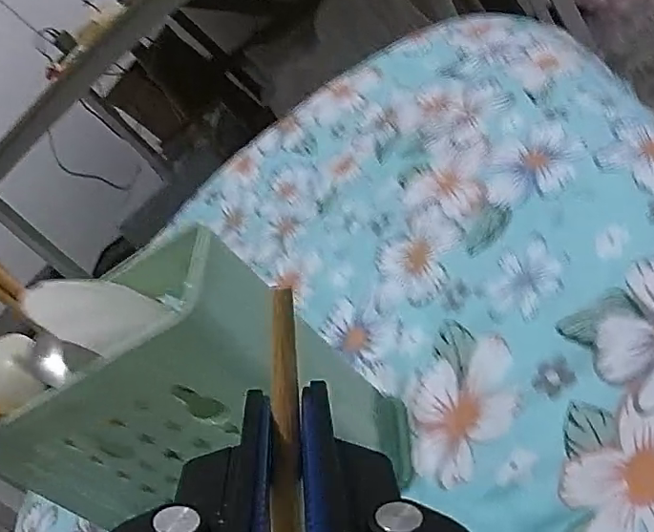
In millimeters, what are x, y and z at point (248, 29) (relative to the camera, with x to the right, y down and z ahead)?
(-252, -792, 1843)

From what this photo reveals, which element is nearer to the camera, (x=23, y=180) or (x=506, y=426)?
(x=506, y=426)

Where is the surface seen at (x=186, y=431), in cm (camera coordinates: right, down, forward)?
(-5.7, 6.8, 23.0)

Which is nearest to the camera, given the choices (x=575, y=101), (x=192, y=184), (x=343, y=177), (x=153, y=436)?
(x=153, y=436)

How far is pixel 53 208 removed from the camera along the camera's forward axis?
189.9 centimetres

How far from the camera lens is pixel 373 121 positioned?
0.506 meters

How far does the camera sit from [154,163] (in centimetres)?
140.1

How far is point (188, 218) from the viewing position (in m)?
0.609

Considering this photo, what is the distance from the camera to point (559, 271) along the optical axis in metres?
0.270

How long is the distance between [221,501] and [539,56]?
0.425m

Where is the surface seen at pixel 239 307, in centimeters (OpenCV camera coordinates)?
(-3.2, 1.5, 21.2)

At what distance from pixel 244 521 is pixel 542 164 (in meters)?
0.293

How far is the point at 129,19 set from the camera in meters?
0.792

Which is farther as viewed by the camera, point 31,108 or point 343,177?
point 31,108

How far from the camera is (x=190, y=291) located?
0.631ft

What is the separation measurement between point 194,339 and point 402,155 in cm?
28.1

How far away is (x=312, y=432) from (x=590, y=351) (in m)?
0.177

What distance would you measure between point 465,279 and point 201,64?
185.4 cm

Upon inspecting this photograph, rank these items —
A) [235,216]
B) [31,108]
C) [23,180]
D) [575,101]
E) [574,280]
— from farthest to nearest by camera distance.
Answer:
[23,180] → [31,108] → [235,216] → [575,101] → [574,280]

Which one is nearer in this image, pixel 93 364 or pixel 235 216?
pixel 93 364

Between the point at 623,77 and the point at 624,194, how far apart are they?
105.4 centimetres

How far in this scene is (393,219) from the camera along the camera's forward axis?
38.3 cm

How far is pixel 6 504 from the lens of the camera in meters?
1.346
